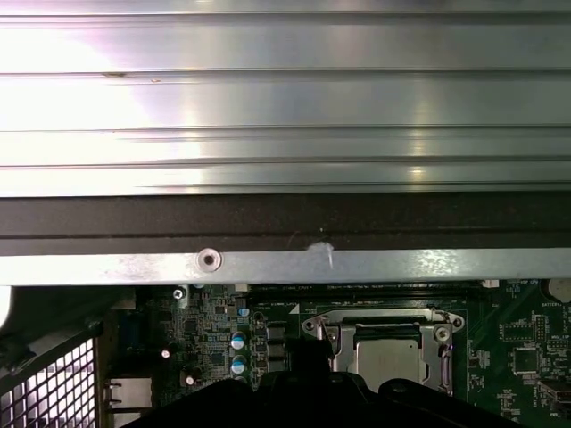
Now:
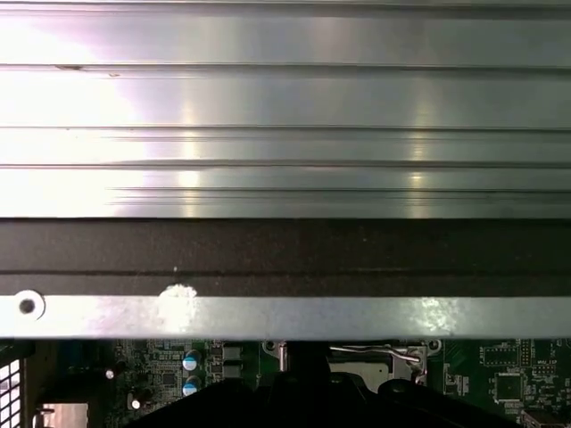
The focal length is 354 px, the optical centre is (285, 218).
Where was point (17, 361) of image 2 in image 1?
[91, 339]
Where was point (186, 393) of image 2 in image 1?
[233, 371]
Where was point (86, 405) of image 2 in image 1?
[149, 379]
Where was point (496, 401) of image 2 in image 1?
[515, 373]
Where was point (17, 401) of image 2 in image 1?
[92, 375]
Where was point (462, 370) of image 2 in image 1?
[484, 345]
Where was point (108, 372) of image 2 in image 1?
[164, 352]
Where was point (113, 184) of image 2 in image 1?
[160, 180]
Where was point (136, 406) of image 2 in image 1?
[190, 382]
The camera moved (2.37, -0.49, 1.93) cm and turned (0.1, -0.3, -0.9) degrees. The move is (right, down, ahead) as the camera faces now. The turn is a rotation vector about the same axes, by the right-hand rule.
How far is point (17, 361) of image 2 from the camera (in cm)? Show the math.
In image 1: (91, 339)
Lens distortion: small
Corrected for the turn = (91, 339) rotated by (-0.1, 0.3, 0.9) degrees = (91, 336)
Disparity in x = 91 - 17 = 74 px
Pixels from centre = 91 - 285 = -194 px
Depth = (focal length × move right - pixels from centre × move ahead) / disparity = (354 × 2.37 - (-194) × 1.93) / 74 = (838.98 - (-374.42)) / 74 = 1213.4 / 74 = 16.4 cm
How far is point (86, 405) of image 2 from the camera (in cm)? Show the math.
In image 1: (149, 379)
Lens distortion: small
Corrected for the turn = (149, 379) rotated by (-0.1, 0.3, 0.9) degrees = (149, 377)
Disparity in x = 149 - 86 = 63 px
Pixels from centre = 149 - 285 = -136 px
Depth = (focal length × move right - pixels from centre × move ahead) / disparity = (354 × 2.37 - (-136) × 1.93) / 63 = (838.98 - (-262.48)) / 63 = 1101.46 / 63 = 17.5 cm
